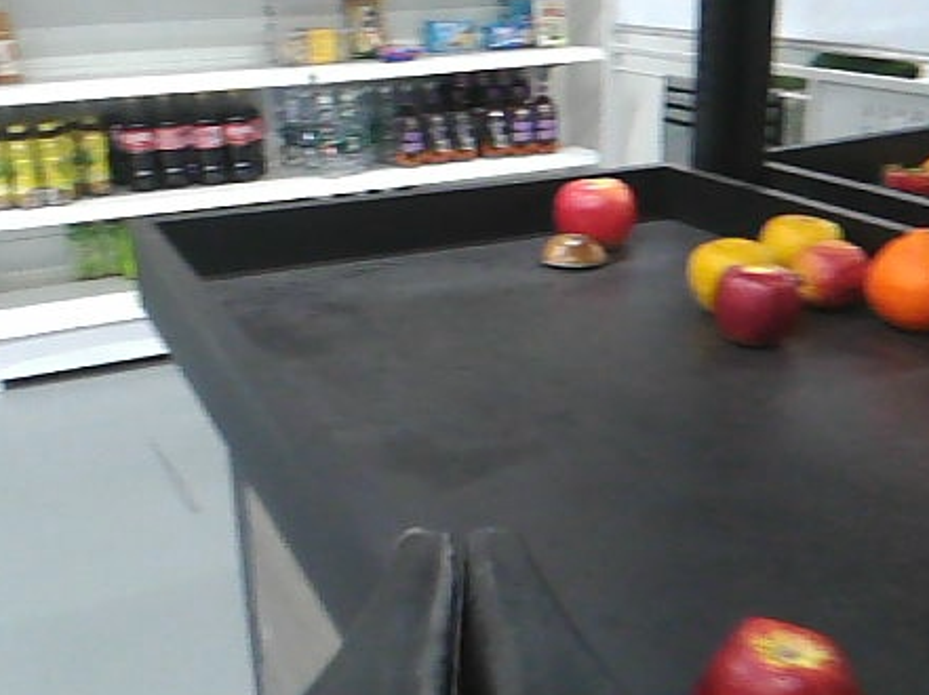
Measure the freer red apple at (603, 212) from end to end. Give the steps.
Real span ≈ 9.5 cm
Endpoints: (555, 212), (635, 212)
Span in the image = 635 - 555 = 80 px
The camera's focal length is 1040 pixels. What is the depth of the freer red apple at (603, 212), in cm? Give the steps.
Distance = focal length * real span / span in the image = 1040 * 9.5 / 80 = 123.5 cm
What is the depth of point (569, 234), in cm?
122.5
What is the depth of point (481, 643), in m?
0.094
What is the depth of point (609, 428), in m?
0.802
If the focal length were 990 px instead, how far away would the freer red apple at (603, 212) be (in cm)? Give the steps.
Distance = focal length * real span / span in the image = 990 * 9.5 / 80 = 117.6 cm
